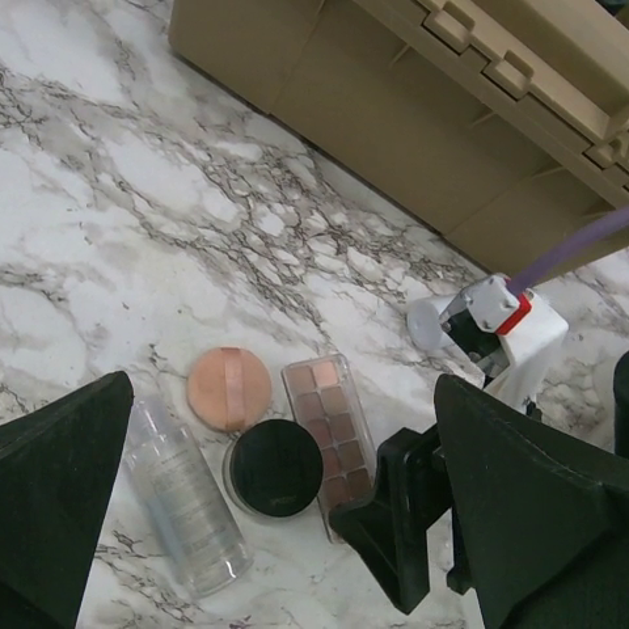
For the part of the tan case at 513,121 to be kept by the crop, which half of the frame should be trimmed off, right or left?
Left
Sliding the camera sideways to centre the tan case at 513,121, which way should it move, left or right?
Right
